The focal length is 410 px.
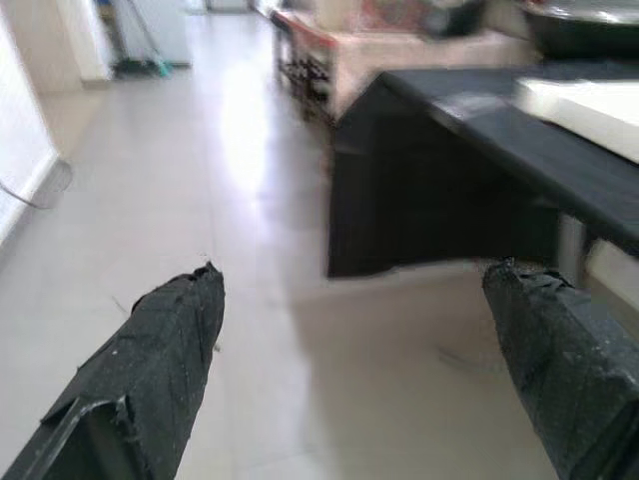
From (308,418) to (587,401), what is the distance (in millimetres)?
980

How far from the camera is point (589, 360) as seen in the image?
66mm

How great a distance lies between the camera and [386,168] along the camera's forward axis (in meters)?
0.881

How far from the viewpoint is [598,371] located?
0.208 feet

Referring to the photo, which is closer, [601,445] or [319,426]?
[601,445]

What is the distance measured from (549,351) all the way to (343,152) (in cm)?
82.0

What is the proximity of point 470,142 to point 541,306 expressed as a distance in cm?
48.1

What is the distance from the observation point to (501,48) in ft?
3.826

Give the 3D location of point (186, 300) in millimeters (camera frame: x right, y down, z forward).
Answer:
(-27, 13, 82)

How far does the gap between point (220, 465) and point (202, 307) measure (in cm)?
93.5

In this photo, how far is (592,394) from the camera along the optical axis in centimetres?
6.5

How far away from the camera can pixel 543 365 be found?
0.253 feet

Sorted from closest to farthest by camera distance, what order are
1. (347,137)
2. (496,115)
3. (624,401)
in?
(624,401) < (496,115) < (347,137)

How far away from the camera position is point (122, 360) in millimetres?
65

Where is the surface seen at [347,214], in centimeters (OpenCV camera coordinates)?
(6.8, -4.9, 94.1)

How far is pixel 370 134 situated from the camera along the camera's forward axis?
32.34 inches

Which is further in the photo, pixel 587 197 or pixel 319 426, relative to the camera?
pixel 319 426

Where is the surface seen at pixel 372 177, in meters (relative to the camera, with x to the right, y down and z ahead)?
(0.119, -0.127, 0.885)

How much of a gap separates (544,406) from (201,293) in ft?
0.242

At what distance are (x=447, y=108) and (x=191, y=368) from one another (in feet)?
1.841

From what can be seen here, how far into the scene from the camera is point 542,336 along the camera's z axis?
0.078 metres

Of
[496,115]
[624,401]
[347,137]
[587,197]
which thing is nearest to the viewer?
[624,401]

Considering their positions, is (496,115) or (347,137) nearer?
(496,115)
